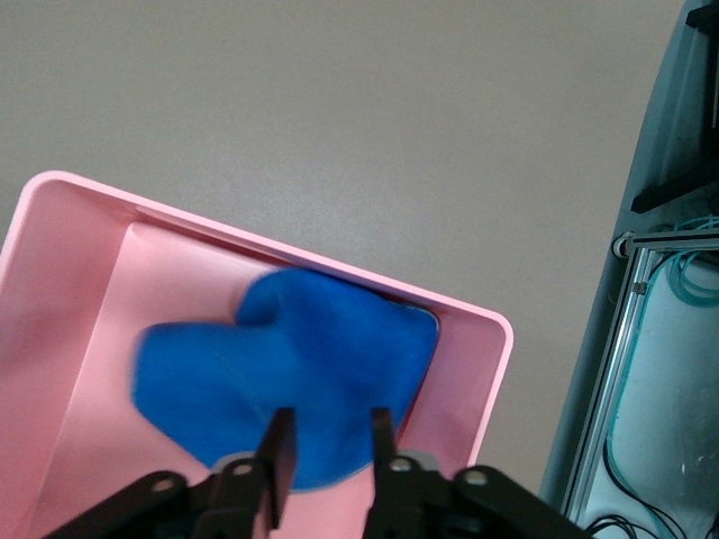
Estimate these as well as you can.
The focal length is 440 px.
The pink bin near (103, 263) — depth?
Roughly 26.9cm
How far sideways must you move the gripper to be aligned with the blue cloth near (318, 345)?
Left by 1.4cm
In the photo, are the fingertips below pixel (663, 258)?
Yes
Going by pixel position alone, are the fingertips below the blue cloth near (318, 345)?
Yes
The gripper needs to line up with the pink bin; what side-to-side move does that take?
Left by 14.9cm
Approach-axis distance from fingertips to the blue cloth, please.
Roughly 9.4cm
